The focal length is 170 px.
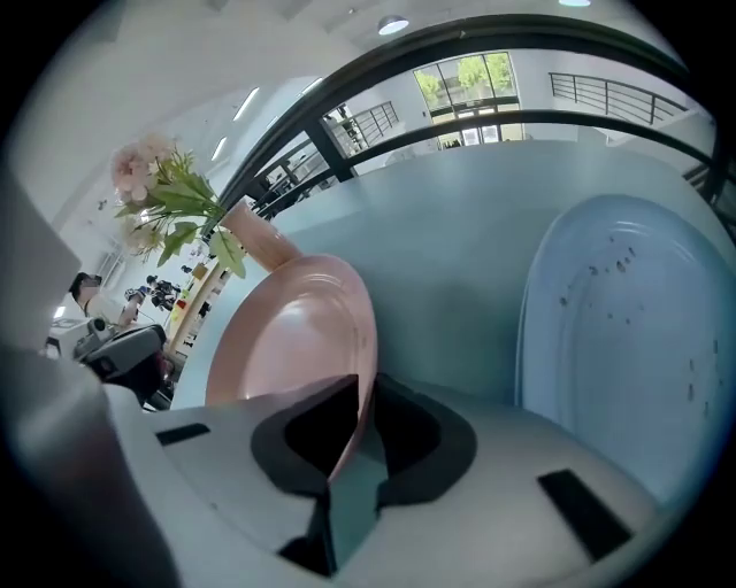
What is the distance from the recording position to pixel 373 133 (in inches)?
144.58

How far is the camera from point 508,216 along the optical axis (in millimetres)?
141

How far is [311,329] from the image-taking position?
0.171 m

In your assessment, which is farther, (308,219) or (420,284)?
(308,219)

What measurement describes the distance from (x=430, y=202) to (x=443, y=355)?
194 millimetres

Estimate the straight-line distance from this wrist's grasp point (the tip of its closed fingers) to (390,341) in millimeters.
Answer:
41

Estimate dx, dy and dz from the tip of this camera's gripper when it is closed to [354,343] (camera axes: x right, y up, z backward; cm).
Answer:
(-0.3, 1.0, -3.4)

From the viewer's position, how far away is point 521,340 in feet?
0.292

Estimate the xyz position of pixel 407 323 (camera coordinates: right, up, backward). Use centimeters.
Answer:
(3.3, -2.6, -13.8)

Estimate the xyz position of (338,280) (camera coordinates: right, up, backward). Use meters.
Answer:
(-0.027, 0.011, -0.167)

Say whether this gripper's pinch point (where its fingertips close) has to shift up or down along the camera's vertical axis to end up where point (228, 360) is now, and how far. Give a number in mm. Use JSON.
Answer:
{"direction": "down", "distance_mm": 36}

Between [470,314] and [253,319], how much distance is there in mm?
248

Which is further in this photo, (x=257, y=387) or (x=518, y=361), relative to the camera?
(x=257, y=387)

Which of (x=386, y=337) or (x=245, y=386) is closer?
(x=386, y=337)

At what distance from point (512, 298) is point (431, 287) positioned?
0.211 ft

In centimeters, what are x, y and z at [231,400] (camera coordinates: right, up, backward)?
(-16.3, -13.1, -15.8)

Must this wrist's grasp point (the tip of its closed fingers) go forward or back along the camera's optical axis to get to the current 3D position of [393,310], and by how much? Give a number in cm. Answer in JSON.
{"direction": "forward", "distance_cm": 4.4}

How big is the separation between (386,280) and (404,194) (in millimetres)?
170

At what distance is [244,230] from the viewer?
0.183 m

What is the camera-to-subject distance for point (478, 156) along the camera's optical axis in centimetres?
22.5

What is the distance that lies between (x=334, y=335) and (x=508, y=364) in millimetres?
136

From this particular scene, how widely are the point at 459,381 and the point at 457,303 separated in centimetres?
5.8

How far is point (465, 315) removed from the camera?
0.118m

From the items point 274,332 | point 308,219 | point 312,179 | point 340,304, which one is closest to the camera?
point 340,304

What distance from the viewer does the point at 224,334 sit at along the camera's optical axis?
0.193m

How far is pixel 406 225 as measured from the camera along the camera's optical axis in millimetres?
207

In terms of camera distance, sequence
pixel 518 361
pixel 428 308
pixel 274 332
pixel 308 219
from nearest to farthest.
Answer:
pixel 518 361 < pixel 428 308 < pixel 274 332 < pixel 308 219
